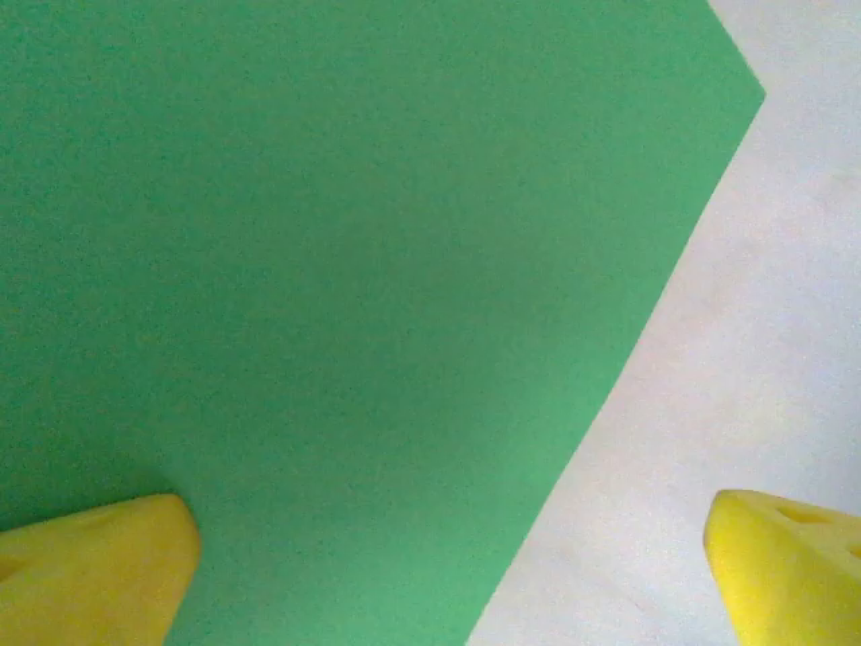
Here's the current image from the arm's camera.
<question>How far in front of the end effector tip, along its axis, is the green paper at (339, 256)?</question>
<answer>around 16 millimetres</answer>
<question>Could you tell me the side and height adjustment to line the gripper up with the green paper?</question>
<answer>17 millimetres left, then 43 millimetres up</answer>
